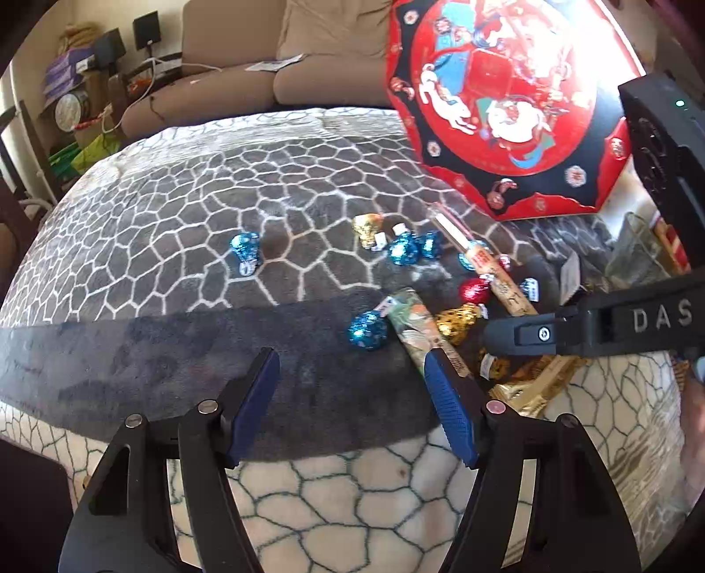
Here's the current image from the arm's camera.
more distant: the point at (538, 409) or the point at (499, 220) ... the point at (499, 220)
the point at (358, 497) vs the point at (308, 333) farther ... the point at (308, 333)
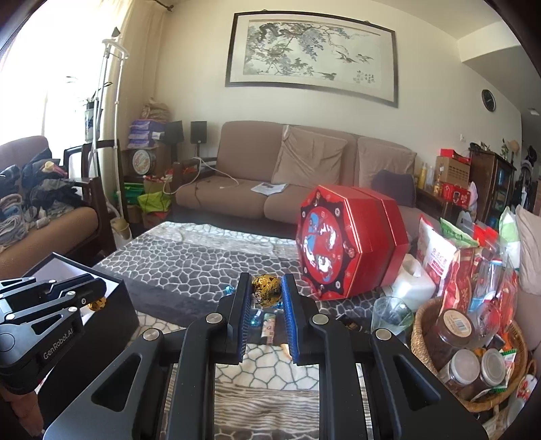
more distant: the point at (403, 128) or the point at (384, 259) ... the point at (403, 128)
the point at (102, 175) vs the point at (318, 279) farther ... the point at (102, 175)
